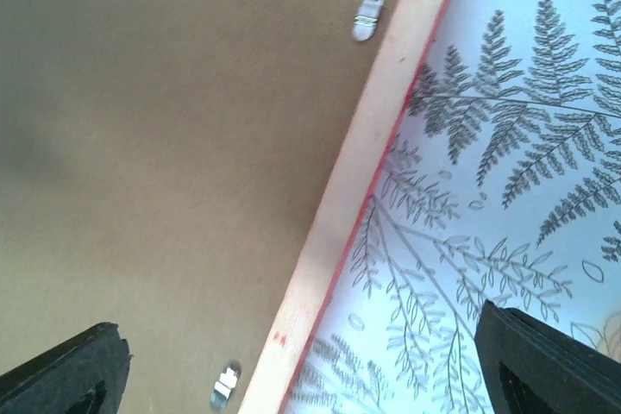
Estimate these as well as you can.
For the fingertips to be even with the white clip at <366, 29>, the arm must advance 4 inches.
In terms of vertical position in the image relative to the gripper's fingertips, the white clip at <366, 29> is further up.
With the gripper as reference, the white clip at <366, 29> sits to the right.
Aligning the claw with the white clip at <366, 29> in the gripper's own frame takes 1 inch right and 3 inches up.
